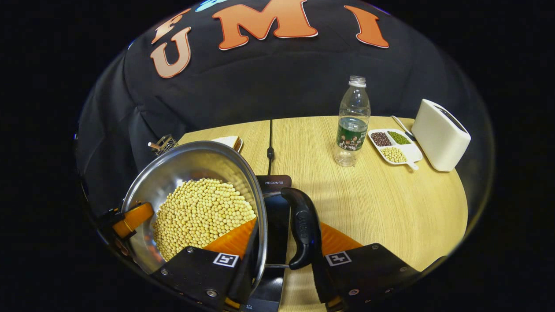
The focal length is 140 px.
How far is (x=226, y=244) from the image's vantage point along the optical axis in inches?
3.08

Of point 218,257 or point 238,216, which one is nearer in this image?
point 218,257

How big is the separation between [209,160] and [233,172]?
4.8cm

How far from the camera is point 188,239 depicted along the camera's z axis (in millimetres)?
131

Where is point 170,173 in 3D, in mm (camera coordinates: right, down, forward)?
(-188, 34, 193)

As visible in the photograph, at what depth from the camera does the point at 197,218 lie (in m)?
0.158

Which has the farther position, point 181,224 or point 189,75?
point 189,75

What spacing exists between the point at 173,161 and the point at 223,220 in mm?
139

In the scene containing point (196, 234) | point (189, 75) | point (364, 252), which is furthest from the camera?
point (189, 75)

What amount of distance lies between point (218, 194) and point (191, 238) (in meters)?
0.087

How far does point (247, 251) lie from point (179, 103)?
723mm

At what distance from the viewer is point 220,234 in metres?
0.140

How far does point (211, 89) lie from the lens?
1.532 feet

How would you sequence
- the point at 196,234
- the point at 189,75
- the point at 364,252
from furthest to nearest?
the point at 189,75
the point at 196,234
the point at 364,252

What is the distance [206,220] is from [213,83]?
53.9 cm

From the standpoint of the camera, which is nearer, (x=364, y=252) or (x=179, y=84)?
(x=364, y=252)

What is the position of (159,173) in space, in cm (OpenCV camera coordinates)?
(-20.5, 3.2, 18.0)

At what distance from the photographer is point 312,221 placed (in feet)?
0.309

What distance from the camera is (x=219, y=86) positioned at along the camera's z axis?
454mm

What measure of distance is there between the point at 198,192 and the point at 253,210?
0.337ft

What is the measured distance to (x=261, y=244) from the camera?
0.079m

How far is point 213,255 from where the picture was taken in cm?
5.6

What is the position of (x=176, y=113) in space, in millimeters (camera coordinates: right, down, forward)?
(-509, -247, 549)
